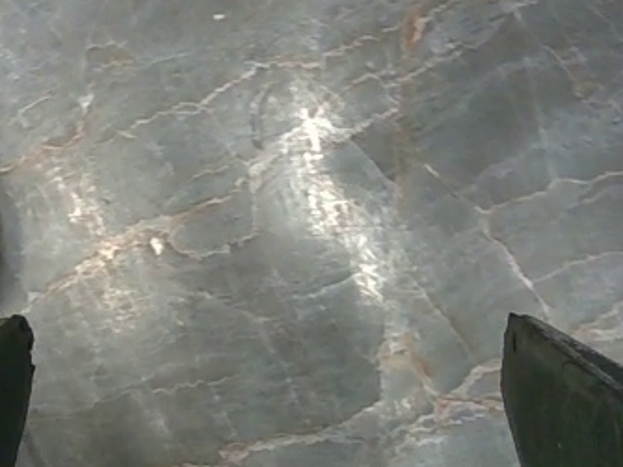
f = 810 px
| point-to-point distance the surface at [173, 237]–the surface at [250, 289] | 1.0 inches |
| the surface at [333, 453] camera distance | 9.0 inches |
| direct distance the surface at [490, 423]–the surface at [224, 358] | 3.0 inches |
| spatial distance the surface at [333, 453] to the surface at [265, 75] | 4.2 inches |
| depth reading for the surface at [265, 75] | 8.0 inches |
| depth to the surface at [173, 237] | 8.9 inches |
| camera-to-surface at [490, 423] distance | 8.2 inches |
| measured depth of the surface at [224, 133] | 8.3 inches |
